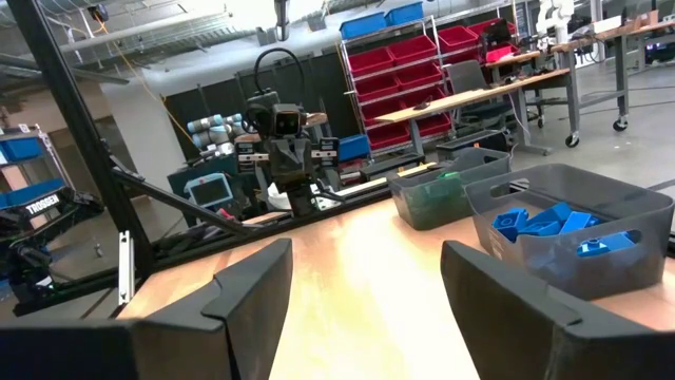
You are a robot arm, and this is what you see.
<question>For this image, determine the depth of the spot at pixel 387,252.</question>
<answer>53.8 cm.</answer>
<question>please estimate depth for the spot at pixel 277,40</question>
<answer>490.3 cm.</answer>
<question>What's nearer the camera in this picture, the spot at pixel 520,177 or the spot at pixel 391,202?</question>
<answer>The spot at pixel 520,177.</answer>
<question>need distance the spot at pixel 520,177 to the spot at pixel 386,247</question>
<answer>22.3 cm.</answer>
